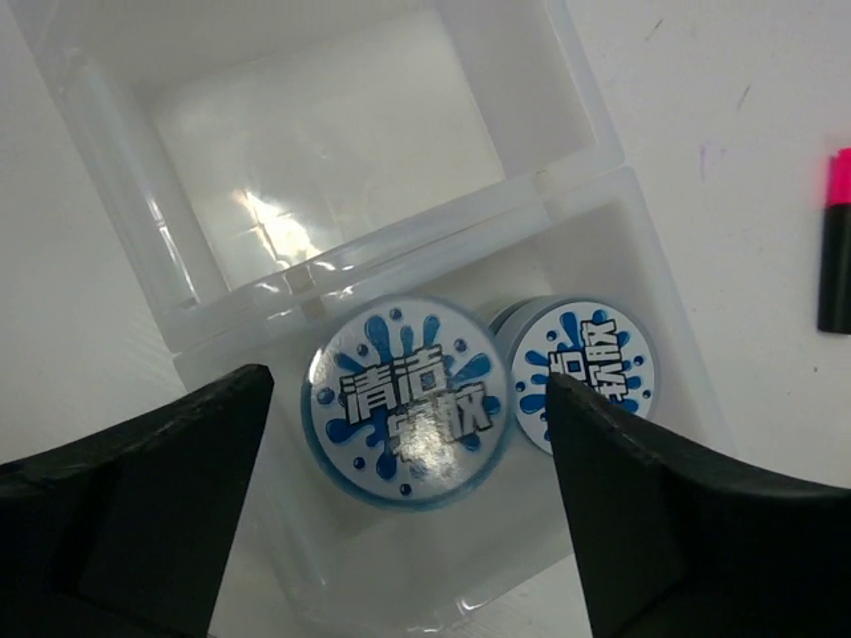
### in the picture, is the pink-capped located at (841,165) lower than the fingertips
No.

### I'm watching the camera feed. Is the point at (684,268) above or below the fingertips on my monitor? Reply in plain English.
The point at (684,268) appears above the fingertips in the camera image.

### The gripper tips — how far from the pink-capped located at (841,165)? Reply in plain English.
About 302 millimetres.

